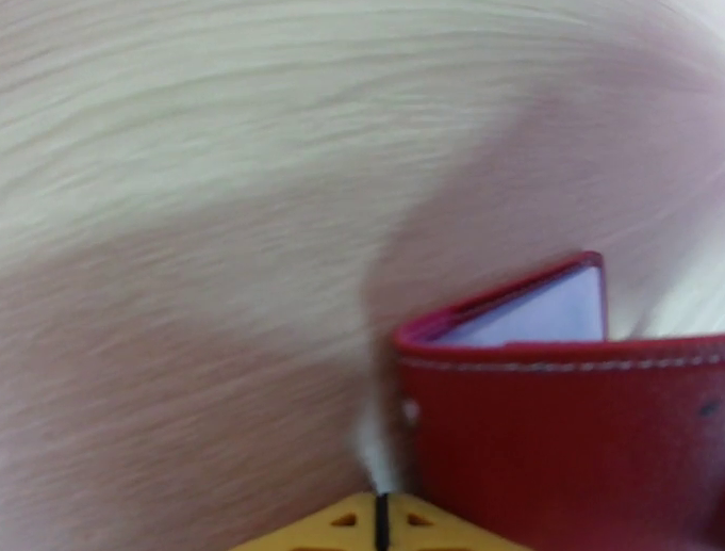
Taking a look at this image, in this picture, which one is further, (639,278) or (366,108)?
(639,278)

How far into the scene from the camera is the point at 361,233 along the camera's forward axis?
0.083 meters

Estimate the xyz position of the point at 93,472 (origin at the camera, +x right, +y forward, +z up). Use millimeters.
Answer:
(-49, 63, -35)

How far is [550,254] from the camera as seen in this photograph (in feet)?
0.362

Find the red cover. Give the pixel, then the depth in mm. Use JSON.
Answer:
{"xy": [585, 457], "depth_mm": 64}

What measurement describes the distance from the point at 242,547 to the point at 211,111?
0.074 metres

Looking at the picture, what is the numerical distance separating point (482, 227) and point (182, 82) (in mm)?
69

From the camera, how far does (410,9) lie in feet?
0.272

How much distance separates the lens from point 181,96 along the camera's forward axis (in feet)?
0.213

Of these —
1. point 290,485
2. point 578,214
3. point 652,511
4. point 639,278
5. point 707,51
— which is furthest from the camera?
point 707,51

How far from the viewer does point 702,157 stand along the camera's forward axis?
17.0cm

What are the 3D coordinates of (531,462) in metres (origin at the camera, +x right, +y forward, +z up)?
(0.030, 0.070, -0.033)

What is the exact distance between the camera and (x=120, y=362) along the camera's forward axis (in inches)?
2.55

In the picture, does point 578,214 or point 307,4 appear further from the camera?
point 578,214

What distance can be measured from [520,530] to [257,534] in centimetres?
5.4

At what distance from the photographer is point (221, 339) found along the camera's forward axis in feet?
0.239

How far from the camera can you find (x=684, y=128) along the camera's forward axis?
0.509ft
